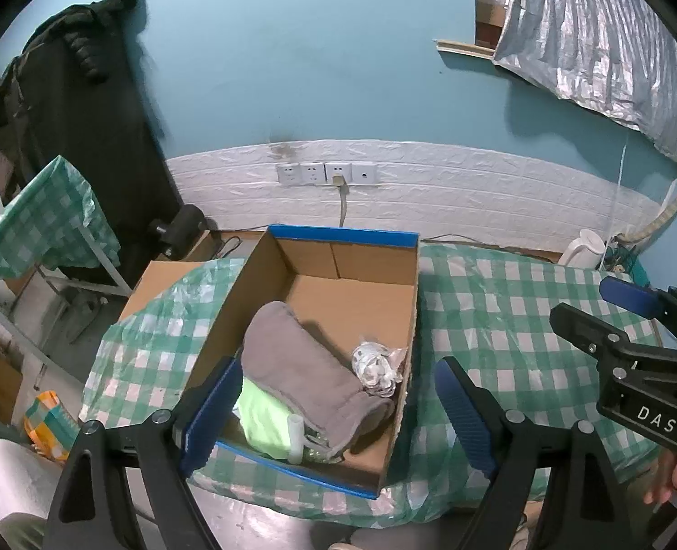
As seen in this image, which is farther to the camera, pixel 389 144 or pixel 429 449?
pixel 389 144

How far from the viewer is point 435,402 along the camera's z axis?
1.022 feet

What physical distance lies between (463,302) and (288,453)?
0.340 metres

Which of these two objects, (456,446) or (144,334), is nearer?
(456,446)

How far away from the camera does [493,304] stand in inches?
16.25

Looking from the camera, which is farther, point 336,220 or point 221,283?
point 336,220

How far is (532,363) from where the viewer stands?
0.342 meters

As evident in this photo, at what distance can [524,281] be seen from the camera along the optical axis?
42.9 centimetres

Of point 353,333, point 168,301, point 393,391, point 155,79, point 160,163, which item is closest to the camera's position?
point 393,391

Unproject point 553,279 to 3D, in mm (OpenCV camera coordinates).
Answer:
(416, 6, 421)

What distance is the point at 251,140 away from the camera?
0.822 meters

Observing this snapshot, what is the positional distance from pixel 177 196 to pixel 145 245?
0.273m

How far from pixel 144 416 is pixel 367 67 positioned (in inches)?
36.21

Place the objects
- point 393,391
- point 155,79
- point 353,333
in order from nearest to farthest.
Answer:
point 393,391
point 353,333
point 155,79

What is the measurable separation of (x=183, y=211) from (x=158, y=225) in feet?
0.401

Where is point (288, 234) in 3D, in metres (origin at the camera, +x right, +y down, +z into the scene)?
(-0.076, -0.062, 0.411)

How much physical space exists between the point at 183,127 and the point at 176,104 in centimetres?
9.9

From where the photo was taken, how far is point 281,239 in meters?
0.424

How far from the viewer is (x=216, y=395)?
8.6 cm

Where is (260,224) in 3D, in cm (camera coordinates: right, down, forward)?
(-32.2, -20.8, 110.3)

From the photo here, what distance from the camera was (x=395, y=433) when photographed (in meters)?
0.207

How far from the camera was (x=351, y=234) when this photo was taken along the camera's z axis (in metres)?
0.377

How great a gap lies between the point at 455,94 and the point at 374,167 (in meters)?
0.350
